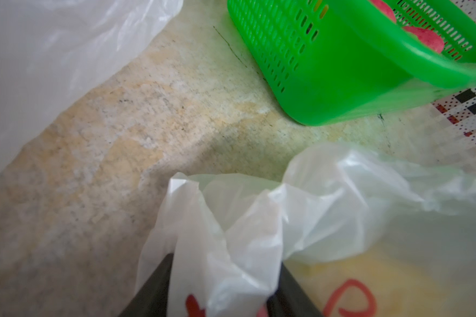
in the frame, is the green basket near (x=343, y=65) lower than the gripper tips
no
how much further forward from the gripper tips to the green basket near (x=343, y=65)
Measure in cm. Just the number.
7.1
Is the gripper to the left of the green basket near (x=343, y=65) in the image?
yes
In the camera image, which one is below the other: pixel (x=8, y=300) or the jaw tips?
pixel (x=8, y=300)
